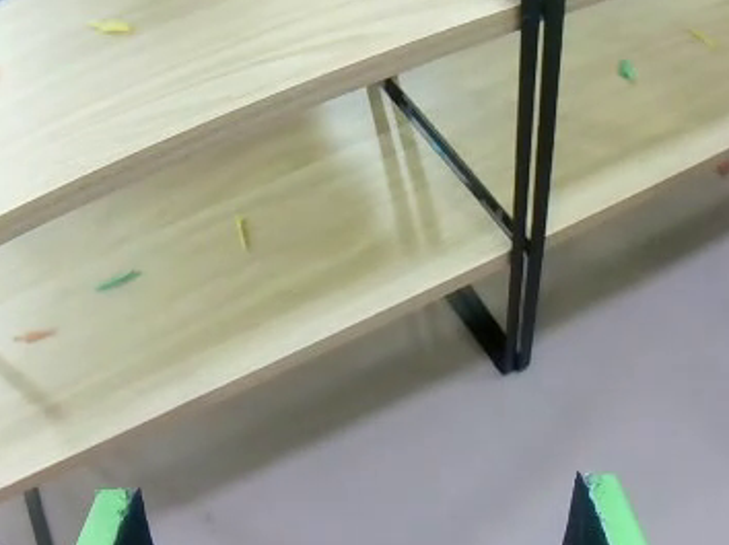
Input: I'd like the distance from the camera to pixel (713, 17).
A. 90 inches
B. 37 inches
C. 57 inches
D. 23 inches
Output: D
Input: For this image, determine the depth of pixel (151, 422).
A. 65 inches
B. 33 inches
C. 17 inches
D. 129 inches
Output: C
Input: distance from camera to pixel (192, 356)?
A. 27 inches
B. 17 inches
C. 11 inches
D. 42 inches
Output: B
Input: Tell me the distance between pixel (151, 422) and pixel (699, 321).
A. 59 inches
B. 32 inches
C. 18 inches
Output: C
